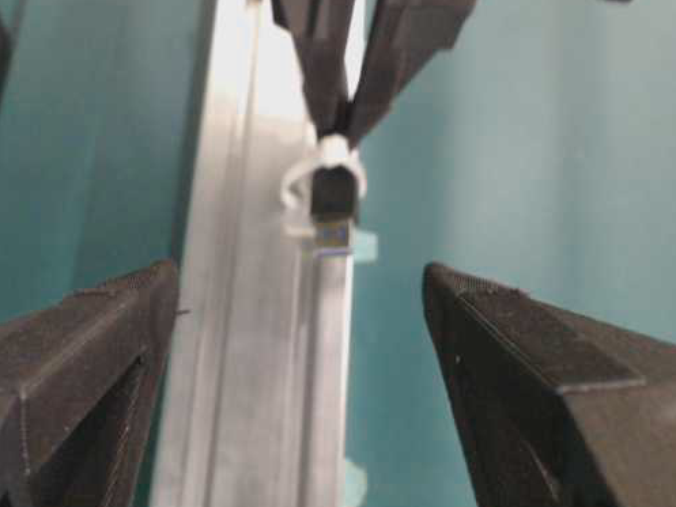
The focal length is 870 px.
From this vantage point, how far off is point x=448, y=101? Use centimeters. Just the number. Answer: 36.6
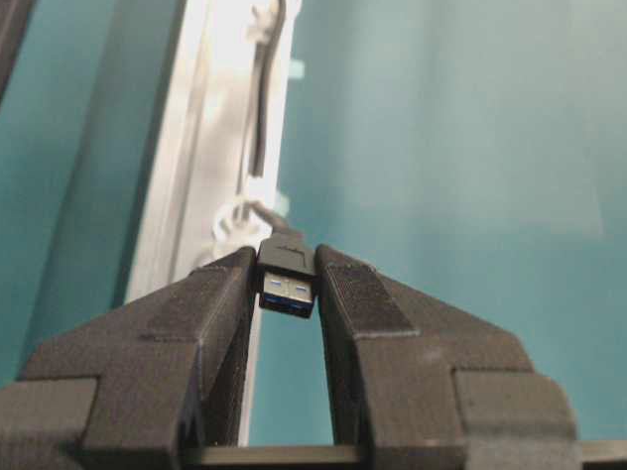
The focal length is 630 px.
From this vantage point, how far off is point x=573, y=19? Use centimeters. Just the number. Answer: 43.5
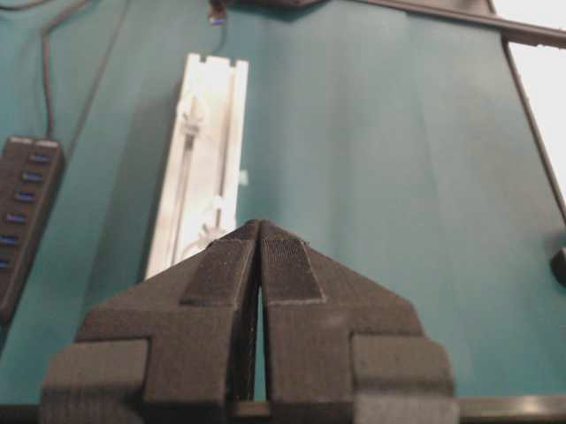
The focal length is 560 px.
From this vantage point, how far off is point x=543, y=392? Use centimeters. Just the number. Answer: 42.2
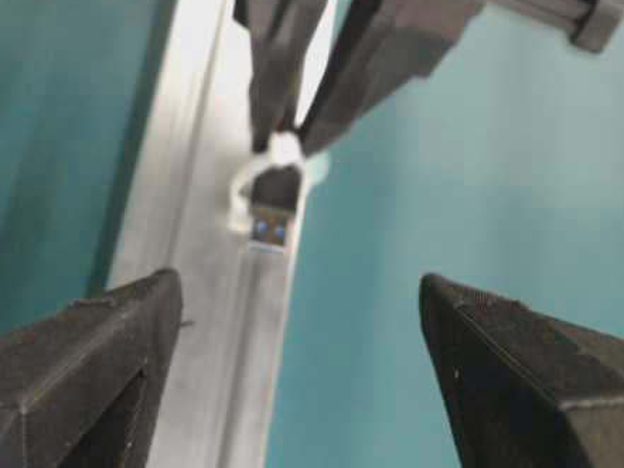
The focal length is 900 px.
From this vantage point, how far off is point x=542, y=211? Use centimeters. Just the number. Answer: 36.4
